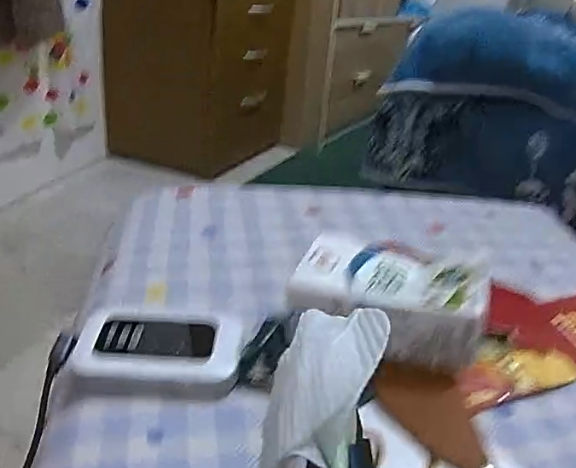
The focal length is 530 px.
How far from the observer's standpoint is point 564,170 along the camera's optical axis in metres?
0.616

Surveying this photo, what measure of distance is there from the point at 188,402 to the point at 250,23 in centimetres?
137.7

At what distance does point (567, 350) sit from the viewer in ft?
1.063

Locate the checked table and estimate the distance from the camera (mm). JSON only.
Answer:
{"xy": [133, 445], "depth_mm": 243}

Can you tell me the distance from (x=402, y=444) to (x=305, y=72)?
1.589 meters

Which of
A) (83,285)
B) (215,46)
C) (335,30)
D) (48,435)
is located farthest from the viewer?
(335,30)

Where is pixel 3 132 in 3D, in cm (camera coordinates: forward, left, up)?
(131.3, 79.4, 31.8)

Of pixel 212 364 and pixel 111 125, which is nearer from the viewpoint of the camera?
pixel 212 364

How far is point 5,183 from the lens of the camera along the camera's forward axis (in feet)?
4.498

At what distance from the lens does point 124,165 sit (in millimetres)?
1660

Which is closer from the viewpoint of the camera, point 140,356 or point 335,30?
point 140,356

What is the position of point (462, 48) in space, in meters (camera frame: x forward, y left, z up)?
(0.587, -0.202, 0.233)

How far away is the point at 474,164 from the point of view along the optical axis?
68.0 cm

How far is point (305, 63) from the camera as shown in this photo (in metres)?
1.680

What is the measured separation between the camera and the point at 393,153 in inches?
28.54

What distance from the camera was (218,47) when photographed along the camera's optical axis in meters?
1.383

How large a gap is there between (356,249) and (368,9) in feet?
5.618

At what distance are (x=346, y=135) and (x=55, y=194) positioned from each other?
3.506 ft
